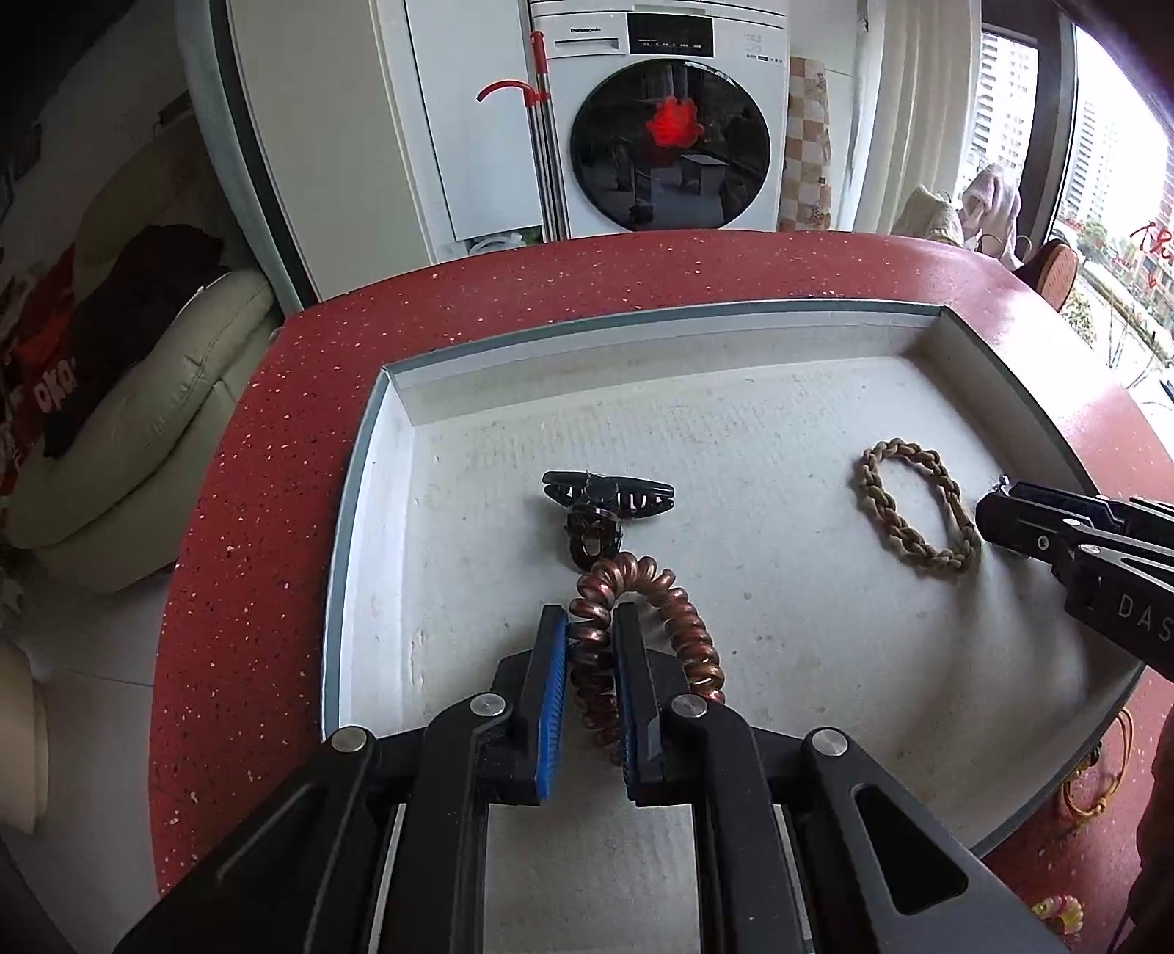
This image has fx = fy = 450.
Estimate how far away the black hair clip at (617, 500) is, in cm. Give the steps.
Actual span ~ 3.3 cm
Edge pixels: (566, 521), (660, 483)
Span in the image = sqrt((660 - 566)**2 + (521 - 483)**2) = 101 px
Depth = focal length * actual span / span in the image = 450 * 3.3 / 101 = 14.7 cm
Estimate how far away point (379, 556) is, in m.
0.14
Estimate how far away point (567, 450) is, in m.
0.17
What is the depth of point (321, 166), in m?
0.52
